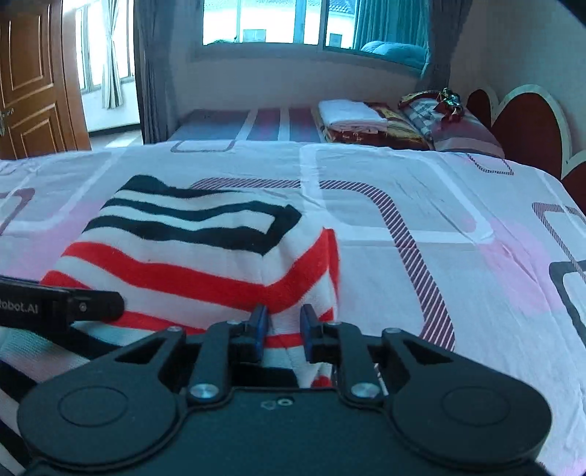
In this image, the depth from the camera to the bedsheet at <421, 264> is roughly 9.6 in.
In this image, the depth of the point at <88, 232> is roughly 7.2 in.
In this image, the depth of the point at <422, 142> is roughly 44.7 in.
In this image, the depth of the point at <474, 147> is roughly 41.0 in.
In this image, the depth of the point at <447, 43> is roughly 48.4 in.
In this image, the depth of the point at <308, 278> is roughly 7.0 in.
